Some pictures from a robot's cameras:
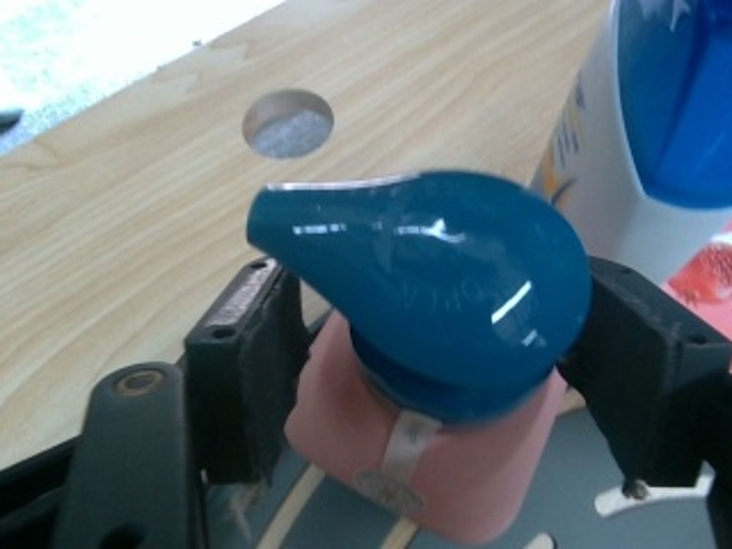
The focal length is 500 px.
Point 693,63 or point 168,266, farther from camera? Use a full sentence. Of point 693,63 and point 168,266, the one farther from the camera is point 168,266.
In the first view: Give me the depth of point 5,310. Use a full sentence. The distance from the camera to point 5,310 comes out to 23.4 cm.
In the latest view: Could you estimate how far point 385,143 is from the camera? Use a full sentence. The depth of point 385,143 is 26.6 cm.
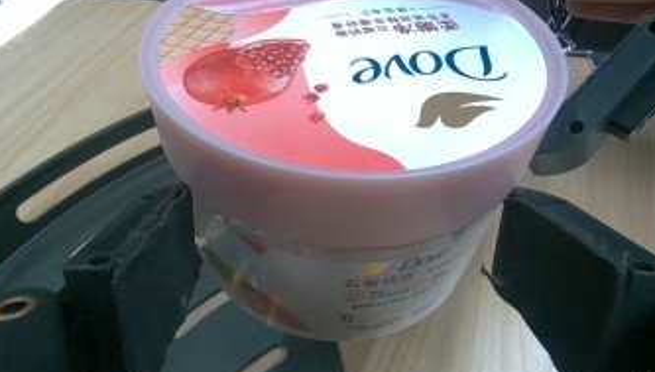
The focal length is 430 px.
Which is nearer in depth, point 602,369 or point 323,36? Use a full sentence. Of point 323,36 and point 602,369, the one nearer the lens is point 602,369.
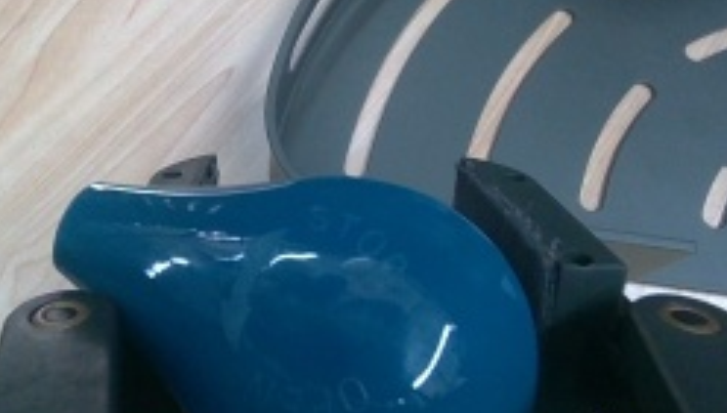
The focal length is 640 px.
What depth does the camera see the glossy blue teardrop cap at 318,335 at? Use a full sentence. The glossy blue teardrop cap at 318,335 has a depth from the camera of 7.2 cm.
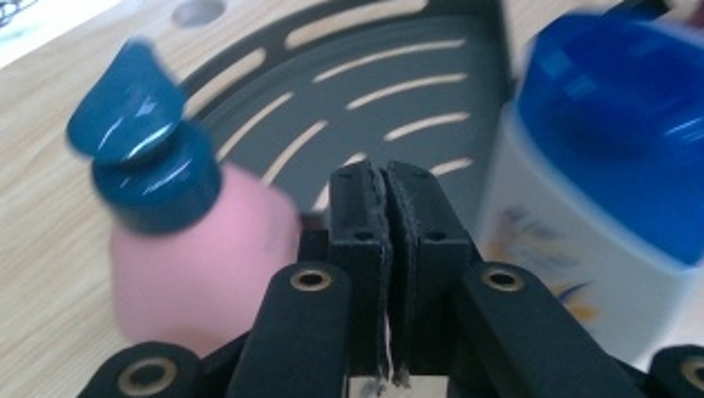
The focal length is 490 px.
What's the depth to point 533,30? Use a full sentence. Seen from the camera, point 533,30 lies at a depth of 38.0 cm.
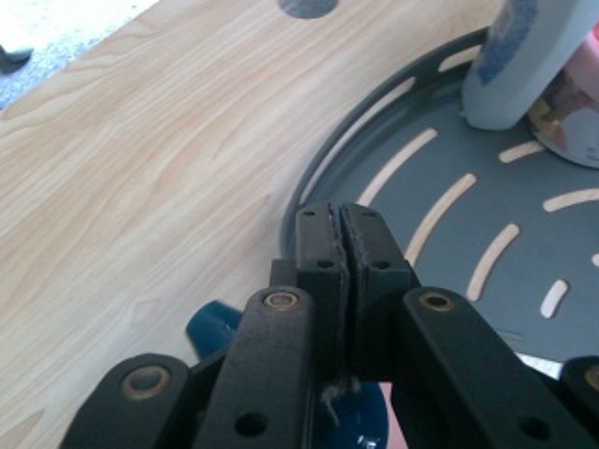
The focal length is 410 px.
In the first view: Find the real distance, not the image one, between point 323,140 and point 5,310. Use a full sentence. Taking depth into account, point 323,140 and point 5,310 are 17.2 cm apart.
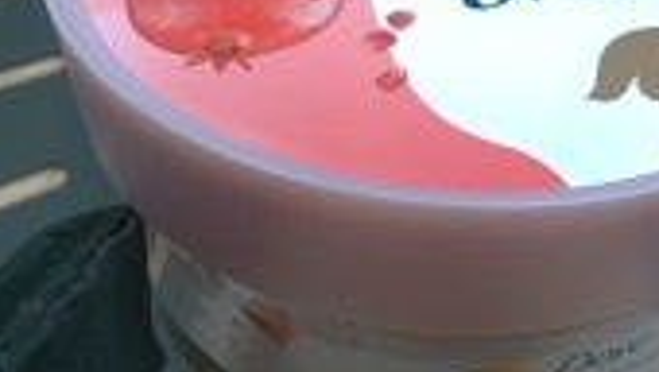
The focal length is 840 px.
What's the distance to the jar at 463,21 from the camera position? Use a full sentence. The range from the camera to the jar at 463,21 is 7.9 cm.
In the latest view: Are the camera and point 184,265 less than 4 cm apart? no
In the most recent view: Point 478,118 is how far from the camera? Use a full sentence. Point 478,118 lies at roughly 7.1 cm from the camera.
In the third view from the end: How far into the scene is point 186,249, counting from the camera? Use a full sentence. Looking through the camera, point 186,249 is about 15.7 cm away.
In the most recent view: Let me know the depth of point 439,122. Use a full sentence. The estimated depth of point 439,122 from the camera is 7.0 cm.
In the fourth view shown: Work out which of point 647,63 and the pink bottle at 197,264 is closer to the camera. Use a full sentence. Weighing point 647,63 against the pink bottle at 197,264 for camera distance, the nearer is point 647,63.
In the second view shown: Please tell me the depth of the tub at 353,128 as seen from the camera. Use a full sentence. Looking through the camera, the tub at 353,128 is about 7.3 cm away.
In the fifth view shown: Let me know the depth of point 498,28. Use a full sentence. Seen from the camera, point 498,28 lies at a depth of 21.9 cm.
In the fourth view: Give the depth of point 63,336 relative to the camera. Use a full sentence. The distance between the lens and point 63,336 is 24.9 cm.
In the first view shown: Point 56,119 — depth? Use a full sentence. The range from the camera to point 56,119 is 110.4 cm.
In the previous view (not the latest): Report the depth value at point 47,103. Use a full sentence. The distance between the lens and point 47,103 is 29.6 cm.
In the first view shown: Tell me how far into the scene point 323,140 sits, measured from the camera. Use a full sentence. The range from the camera to point 323,140 is 27.0 cm.
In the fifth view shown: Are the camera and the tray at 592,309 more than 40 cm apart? no
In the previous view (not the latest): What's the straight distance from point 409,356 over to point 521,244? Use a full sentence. Point 521,244 lies at a distance from point 409,356 of about 20.3 cm.
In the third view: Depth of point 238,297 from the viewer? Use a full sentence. The camera is separated from point 238,297 by 7.5 cm.
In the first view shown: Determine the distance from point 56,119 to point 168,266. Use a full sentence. The Euclidean distance from point 56,119 to point 168,266 measures 109.1 cm.
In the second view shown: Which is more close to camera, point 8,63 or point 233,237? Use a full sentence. Between point 233,237 and point 8,63, the nearer to the camera turns out to be point 233,237.
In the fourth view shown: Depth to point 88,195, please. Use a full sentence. Along the camera's viewing axis, point 88,195 is 30.6 cm out.
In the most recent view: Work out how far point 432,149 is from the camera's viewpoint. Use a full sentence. The camera sees point 432,149 at a depth of 6.8 cm.
